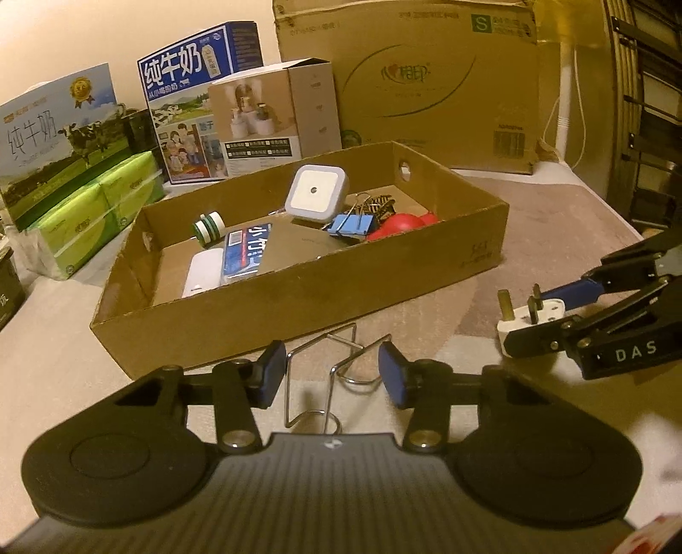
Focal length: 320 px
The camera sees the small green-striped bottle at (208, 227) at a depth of thirteen inches.
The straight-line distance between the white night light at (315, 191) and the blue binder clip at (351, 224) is three inches.
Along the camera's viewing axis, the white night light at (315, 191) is fourteen inches out.
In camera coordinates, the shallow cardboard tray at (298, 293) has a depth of eight inches.
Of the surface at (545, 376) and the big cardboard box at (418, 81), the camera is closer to the surface at (545, 376).
